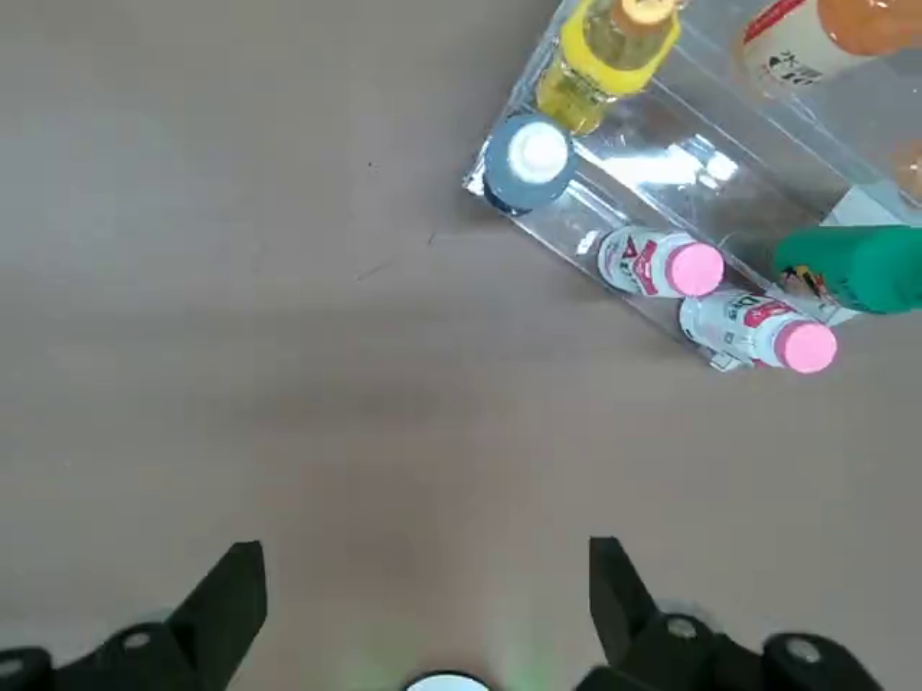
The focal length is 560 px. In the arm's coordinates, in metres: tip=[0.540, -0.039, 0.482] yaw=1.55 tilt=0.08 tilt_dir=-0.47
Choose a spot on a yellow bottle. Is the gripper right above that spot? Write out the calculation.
Yellow bottle: pixel (615, 42)
Where the gripper would land: (471, 316)
Offset right in the image ≈ 0.087 m
Offset up in the image ≈ 0.189 m
Image right, in the arm's axes = (cos(yaw), sin(yaw)) = (cos(1.55), sin(1.55)) = (0.021, 1.000)
Image up, in the arm's axes = (-sin(yaw), cos(yaw)) = (-1.000, 0.021)
Move = offset right × image right + offset up × image up = 0.087 × (0.021, 1.000) + 0.189 × (-1.000, 0.021) = (-0.187, 0.091) m
Goal = tip + move = (0.540, -0.039) + (-0.187, 0.091) = (0.353, 0.052) m
Length of the move = √((-0.187)² + 0.091²) = 0.208 m
Lined up (within 0.02 m)? 0.208 ≥ 0.02, so no
